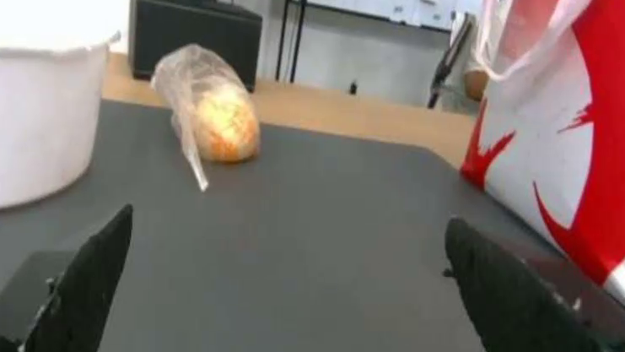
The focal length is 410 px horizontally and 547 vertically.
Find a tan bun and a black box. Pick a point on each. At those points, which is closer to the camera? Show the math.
Tan bun: at (227, 129), depth ≈ 40.4 cm
Black box: at (168, 21), depth ≈ 62.2 cm
Depths: 40.4 < 62.2
Closer to the camera: tan bun
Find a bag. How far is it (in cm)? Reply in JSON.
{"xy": [564, 148], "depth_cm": 36.4}
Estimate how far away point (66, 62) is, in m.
0.263
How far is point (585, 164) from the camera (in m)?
0.346
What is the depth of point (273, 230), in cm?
33.7
